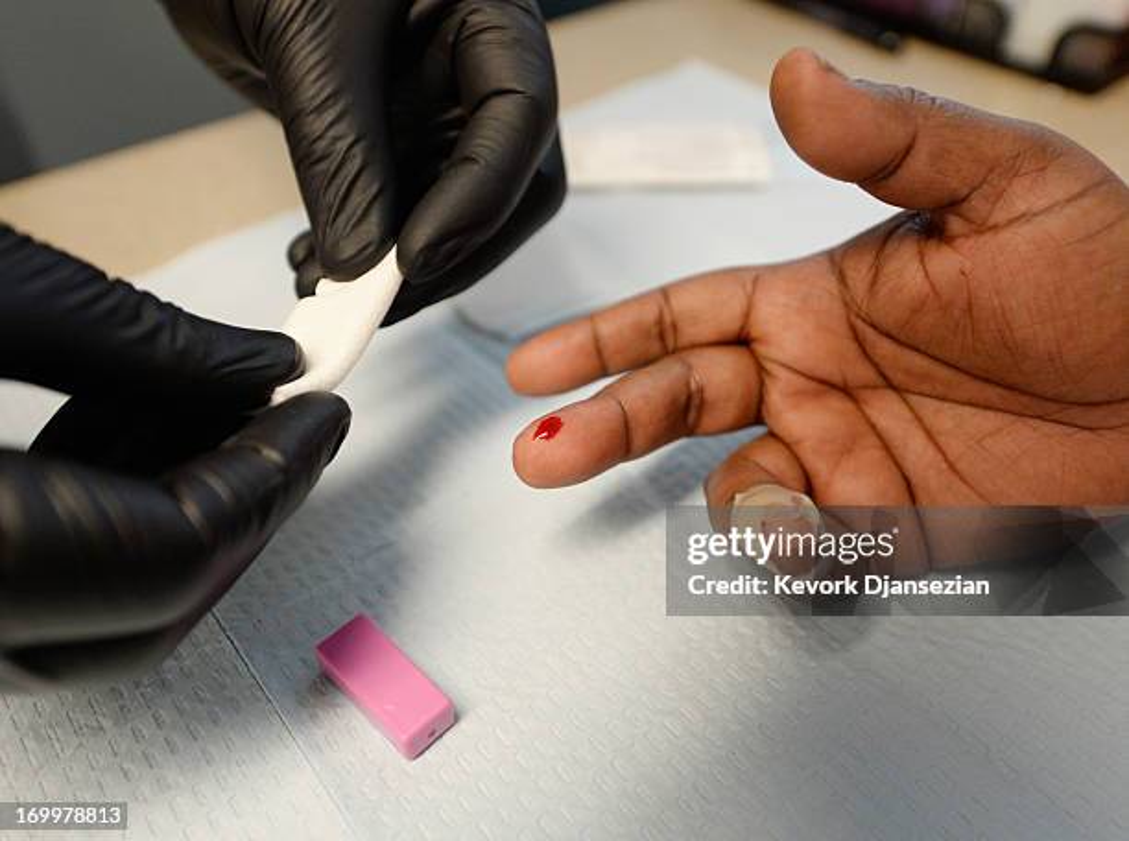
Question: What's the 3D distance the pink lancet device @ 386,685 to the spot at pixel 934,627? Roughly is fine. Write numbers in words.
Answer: Twelve centimetres

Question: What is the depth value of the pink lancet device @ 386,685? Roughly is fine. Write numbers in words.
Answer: Twenty-four centimetres

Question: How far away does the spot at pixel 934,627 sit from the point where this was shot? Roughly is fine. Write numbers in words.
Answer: Twenty-five centimetres

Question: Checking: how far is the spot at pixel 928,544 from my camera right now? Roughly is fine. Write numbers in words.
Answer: Twenty-six centimetres

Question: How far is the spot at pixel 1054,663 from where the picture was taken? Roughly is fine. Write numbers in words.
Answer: Twenty-four centimetres

